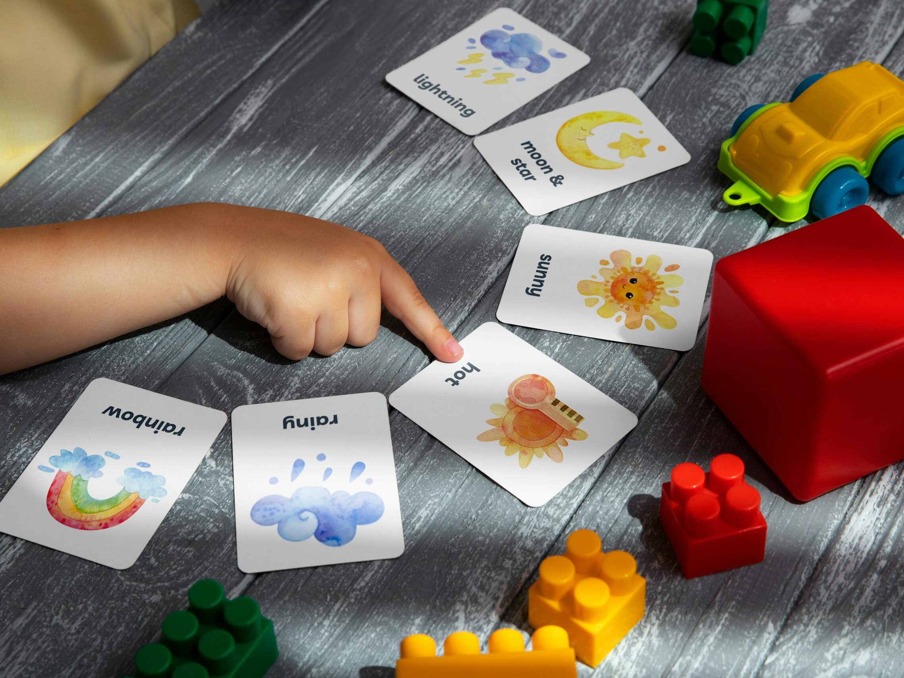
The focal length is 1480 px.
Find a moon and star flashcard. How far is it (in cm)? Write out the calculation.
Location: (580, 151)
Edges: (492, 167), (671, 135)
Apparent size = sqrt((671 - 492)^2 + (167 - 135)^2) = 182 px
True size: about 8.3 cm
Depth = focal length * true size / apparent size = 1480 * 8.3 / 182 = 67.5 cm
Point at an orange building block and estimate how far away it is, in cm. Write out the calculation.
Location: (589, 595)
Edges: (571, 533), (606, 654)
Apparent size = sqrt((606 - 571)^2 + (654 - 533)^2) = 126 px
True size: about 4.4 cm
Depth = focal length * true size / apparent size = 1480 * 4.4 / 126 = 51.7 cm
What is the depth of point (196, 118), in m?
0.710
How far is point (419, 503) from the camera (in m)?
0.562
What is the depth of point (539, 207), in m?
0.660
